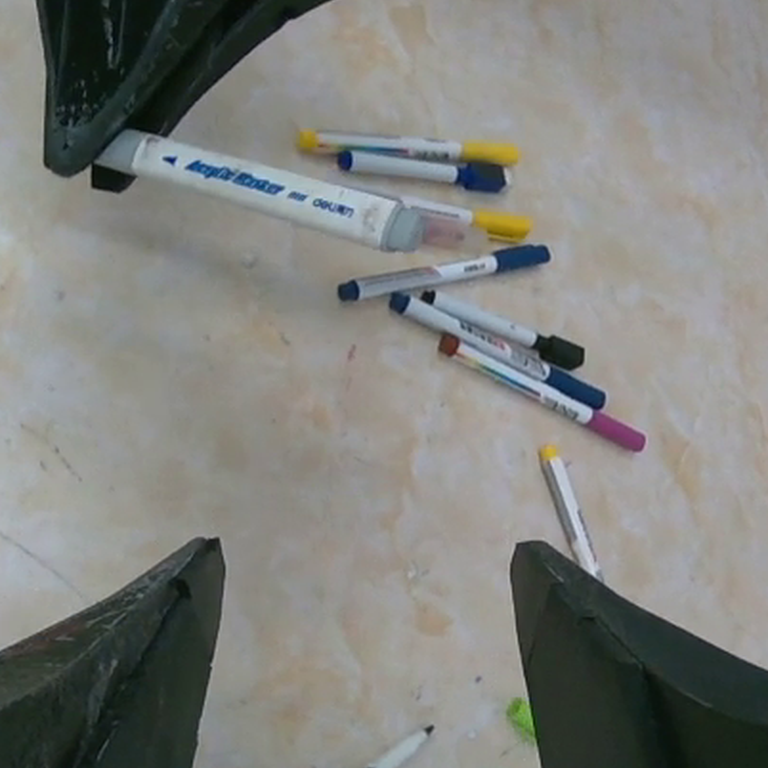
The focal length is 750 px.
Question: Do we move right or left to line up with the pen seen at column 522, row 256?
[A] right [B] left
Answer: [A]

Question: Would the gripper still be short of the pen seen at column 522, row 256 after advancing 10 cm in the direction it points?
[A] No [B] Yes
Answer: [B]

